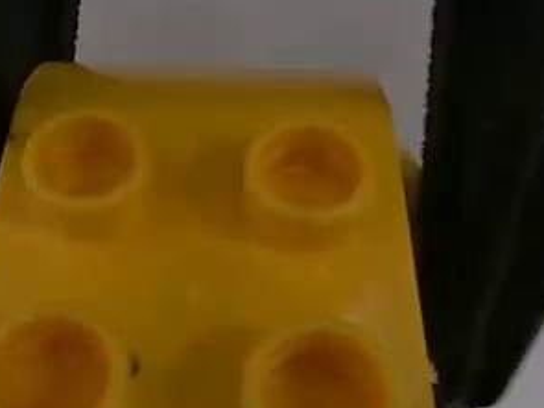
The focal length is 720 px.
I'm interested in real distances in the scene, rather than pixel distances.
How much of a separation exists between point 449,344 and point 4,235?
0.05m

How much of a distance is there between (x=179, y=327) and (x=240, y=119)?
0.02 metres

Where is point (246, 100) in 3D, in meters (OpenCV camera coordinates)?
(-0.002, -0.009, 0.065)

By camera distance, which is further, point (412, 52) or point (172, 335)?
point (412, 52)

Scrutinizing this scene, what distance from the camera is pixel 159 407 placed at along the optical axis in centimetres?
5.0

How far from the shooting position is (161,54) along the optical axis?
0.13m

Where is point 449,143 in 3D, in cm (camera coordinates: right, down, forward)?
(1.8, -0.6, 7.7)

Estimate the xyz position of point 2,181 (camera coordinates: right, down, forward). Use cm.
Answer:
(-2.3, -0.2, 6.0)

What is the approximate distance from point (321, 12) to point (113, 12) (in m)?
0.04

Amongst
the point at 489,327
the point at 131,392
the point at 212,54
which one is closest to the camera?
the point at 131,392

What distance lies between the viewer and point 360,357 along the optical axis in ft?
0.17

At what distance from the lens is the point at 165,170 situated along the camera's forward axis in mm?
60

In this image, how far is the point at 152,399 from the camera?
51 millimetres

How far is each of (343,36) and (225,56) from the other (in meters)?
0.02

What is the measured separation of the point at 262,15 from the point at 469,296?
0.277ft

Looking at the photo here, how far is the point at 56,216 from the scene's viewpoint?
0.06 meters

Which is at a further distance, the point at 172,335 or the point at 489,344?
the point at 489,344

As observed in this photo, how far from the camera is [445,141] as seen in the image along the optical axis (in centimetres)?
7.7

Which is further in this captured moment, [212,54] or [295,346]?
[212,54]

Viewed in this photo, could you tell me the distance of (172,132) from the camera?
6.2 centimetres

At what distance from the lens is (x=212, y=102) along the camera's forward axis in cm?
6.4

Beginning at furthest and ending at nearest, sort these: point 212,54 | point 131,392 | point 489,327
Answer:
point 212,54
point 489,327
point 131,392

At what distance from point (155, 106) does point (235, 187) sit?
11 mm
